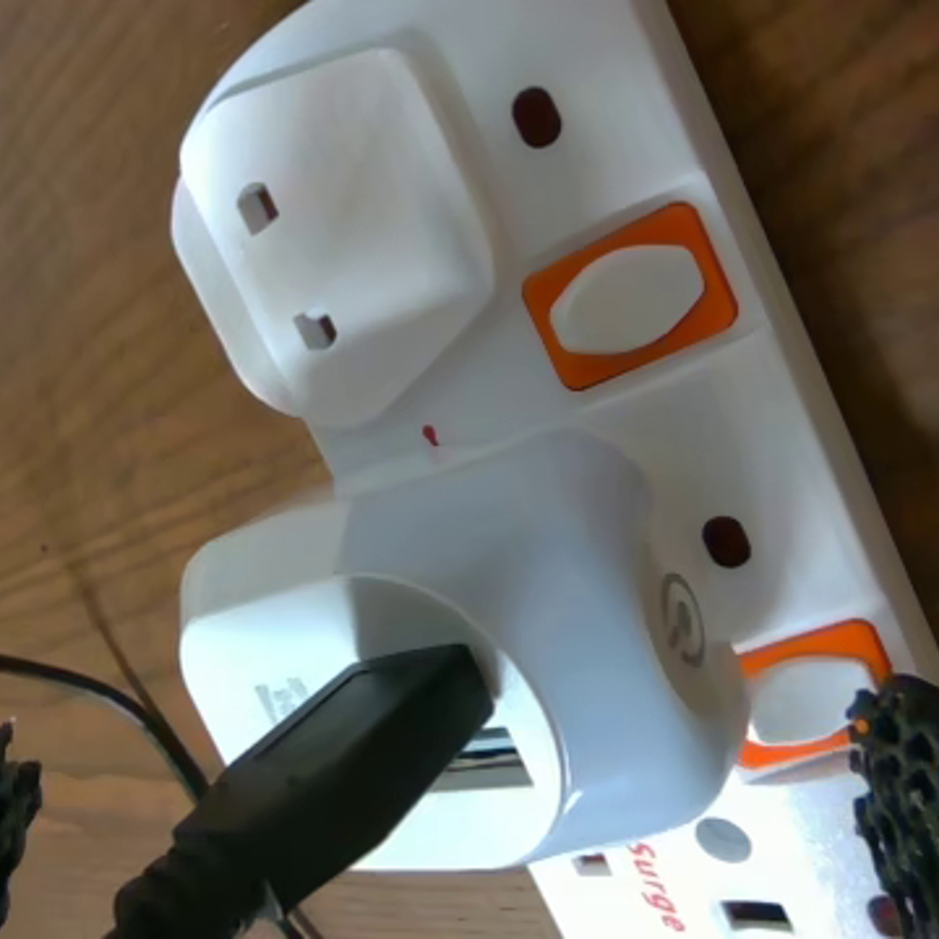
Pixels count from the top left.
[request] Alignment to the white power strip at (476, 256), two components please: lateral and vertical.
[reply] Right 0.8 cm and up 5.1 cm.
[request] What's the range from the camera to the white power strip at (476, 256)?
[reply] 10.3 cm.
